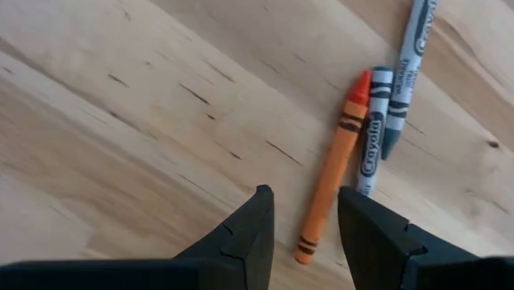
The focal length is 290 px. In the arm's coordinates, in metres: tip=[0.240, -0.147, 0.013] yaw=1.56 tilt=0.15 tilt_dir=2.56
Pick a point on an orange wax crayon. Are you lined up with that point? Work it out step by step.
Orange wax crayon: at (332, 167)
Where the gripper would land: (301, 176)
Offset right in the image ≈ 0.013 m
Offset up in the image ≈ 0.005 m
Image right, in the arm's axes = (cos(yaw), sin(yaw)) = (cos(1.56), sin(1.56)) = (0.011, 1.000)
Image up, in the arm's axes = (-sin(yaw), cos(yaw)) = (-1.000, 0.011)
Move = offset right × image right + offset up × image up = 0.013 × (0.011, 1.000) + 0.005 × (-1.000, 0.011) = (-0.005, 0.013) m
New position = tip + move = (0.240, -0.147) + (-0.005, 0.013) = (0.235, -0.134) m
Distance to move = √((-0.005)² + 0.013²) = 0.014 m
Lined up (within 0.02 m)? 0.014 < 0.02, so yes
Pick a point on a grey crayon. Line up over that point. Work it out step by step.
Grey crayon: at (374, 142)
Where the gripper would land: (301, 176)
Offset right in the image ≈ 0.031 m
Offset up in the image ≈ 0.016 m
Image right, in the arm's axes = (cos(yaw), sin(yaw)) = (cos(1.56), sin(1.56)) = (0.011, 1.000)
Image up, in the arm's axes = (-sin(yaw), cos(yaw)) = (-1.000, 0.011)
Move = offset right × image right + offset up × image up = 0.031 × (0.011, 1.000) + 0.016 × (-1.000, 0.011) = (-0.016, 0.031) m
New position = tip + move = (0.240, -0.147) + (-0.016, 0.031) = (0.224, -0.116) m
Distance to move = √((-0.016)² + 0.031²) = 0.035 m
Lined up already (within 0.02 m)? 0.035 ≥ 0.02, so no
